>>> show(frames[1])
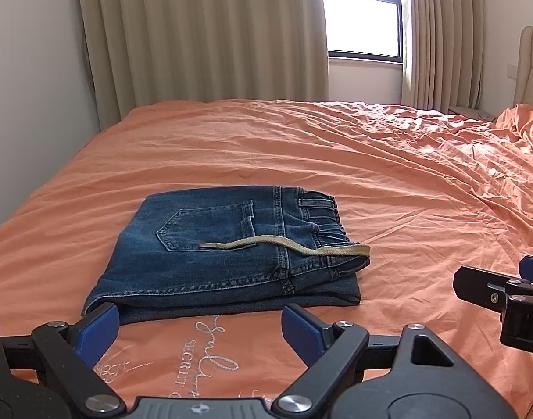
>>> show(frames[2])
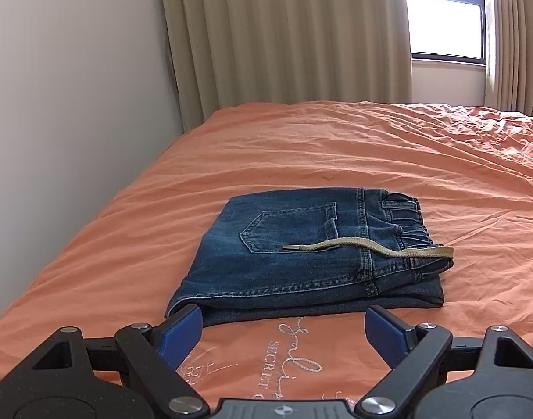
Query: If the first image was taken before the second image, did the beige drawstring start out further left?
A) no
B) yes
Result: B)
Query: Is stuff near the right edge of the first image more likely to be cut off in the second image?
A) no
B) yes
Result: B)
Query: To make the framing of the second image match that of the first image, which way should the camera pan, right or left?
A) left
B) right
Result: B)
